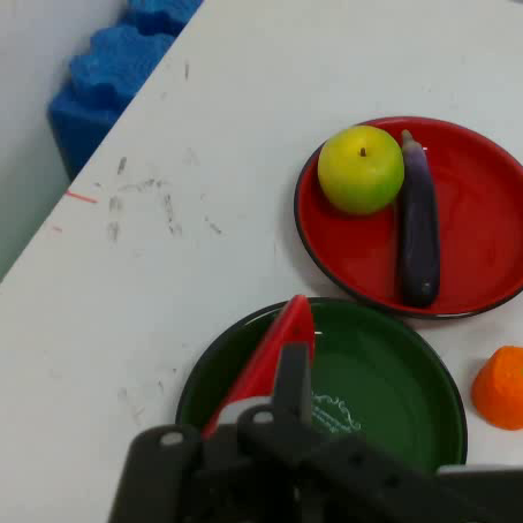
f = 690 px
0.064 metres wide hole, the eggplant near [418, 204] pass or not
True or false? true
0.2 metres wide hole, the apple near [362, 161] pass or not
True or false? true
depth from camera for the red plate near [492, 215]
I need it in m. approximately 0.691 metres
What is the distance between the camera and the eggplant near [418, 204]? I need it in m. approximately 0.641 metres
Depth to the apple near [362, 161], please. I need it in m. approximately 0.636 metres
